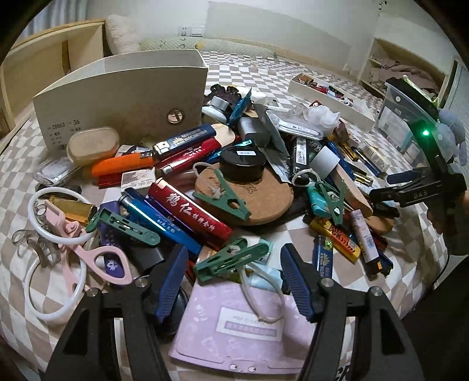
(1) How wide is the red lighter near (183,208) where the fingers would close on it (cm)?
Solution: 1.7 cm
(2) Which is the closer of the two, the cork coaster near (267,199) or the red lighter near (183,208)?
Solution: the red lighter
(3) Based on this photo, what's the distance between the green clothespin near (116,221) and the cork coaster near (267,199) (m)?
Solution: 0.131 m
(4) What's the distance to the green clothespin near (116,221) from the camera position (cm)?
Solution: 11.3 cm
